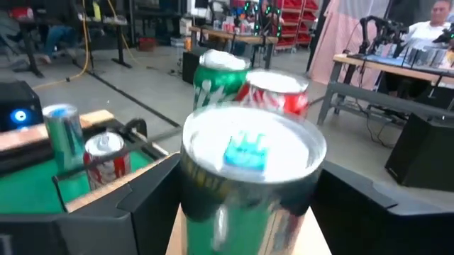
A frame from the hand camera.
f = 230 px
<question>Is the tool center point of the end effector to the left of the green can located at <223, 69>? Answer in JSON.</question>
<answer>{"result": false}</answer>
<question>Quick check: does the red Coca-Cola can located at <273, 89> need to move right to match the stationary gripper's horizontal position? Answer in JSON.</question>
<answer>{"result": false}</answer>
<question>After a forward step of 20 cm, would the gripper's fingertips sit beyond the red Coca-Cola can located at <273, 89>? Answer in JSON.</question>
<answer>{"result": true}</answer>
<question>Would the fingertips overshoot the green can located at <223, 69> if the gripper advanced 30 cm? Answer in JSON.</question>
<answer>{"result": true}</answer>
